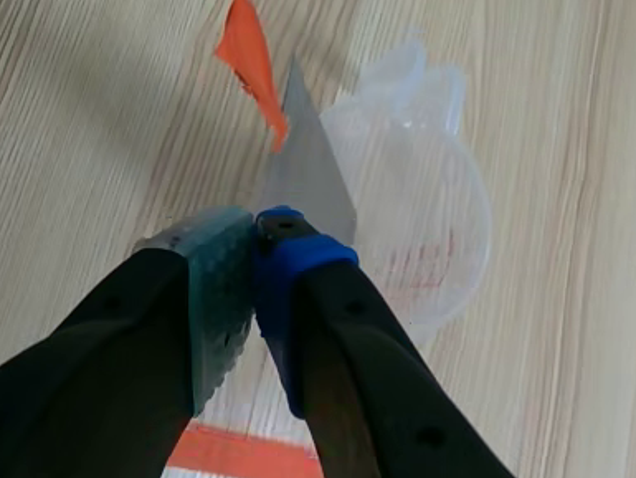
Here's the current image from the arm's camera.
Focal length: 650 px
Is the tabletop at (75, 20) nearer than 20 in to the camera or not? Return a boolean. True
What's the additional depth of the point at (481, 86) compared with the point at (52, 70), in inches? 4.0 in
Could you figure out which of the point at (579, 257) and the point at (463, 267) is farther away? The point at (579, 257)
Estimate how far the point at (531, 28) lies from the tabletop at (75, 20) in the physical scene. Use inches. 10.9 in
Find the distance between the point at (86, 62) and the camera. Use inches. 11.5 in
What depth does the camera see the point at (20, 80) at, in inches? 11.0 in
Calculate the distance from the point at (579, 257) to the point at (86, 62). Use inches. 12.0 in
